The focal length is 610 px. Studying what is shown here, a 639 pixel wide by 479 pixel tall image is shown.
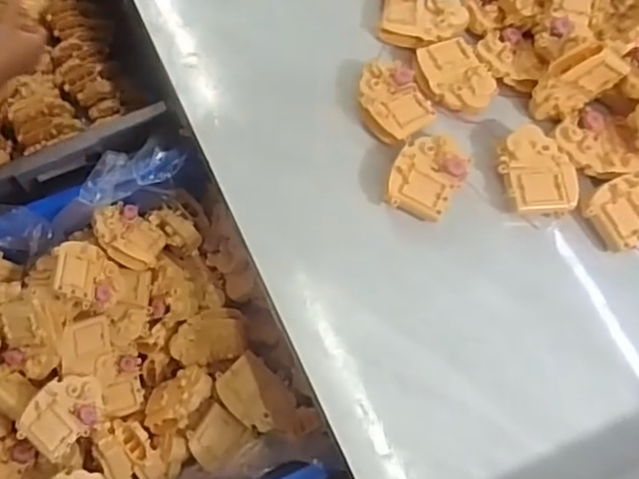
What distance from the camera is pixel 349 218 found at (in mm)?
695

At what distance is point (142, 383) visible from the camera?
784 millimetres

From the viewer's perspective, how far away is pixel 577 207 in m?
0.709

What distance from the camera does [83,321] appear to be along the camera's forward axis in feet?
2.351

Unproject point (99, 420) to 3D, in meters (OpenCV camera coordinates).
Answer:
(-0.260, 0.211, 0.699)

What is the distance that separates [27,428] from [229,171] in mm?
363

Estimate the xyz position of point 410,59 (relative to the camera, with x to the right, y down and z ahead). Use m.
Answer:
(0.104, -0.218, 0.746)

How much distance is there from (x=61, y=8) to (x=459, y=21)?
64.2 cm

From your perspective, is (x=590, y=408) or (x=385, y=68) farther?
(x=385, y=68)

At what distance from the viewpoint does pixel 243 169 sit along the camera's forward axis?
687 millimetres

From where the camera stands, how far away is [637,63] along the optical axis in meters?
0.715

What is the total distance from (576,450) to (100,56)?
820 millimetres

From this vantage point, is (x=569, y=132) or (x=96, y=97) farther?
(x=96, y=97)

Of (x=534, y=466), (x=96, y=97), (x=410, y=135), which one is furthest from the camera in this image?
(x=96, y=97)

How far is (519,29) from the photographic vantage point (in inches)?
29.25

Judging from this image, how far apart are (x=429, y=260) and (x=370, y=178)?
107mm

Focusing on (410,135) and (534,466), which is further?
(410,135)

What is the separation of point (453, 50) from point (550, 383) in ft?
1.217

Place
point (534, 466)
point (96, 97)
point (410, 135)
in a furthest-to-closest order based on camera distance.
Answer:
1. point (96, 97)
2. point (410, 135)
3. point (534, 466)

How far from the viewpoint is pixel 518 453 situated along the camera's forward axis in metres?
0.622

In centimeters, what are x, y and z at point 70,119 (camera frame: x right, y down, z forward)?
(-39.6, -19.1, 90.0)

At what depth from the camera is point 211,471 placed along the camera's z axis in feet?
2.401

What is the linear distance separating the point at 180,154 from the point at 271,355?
0.905 feet
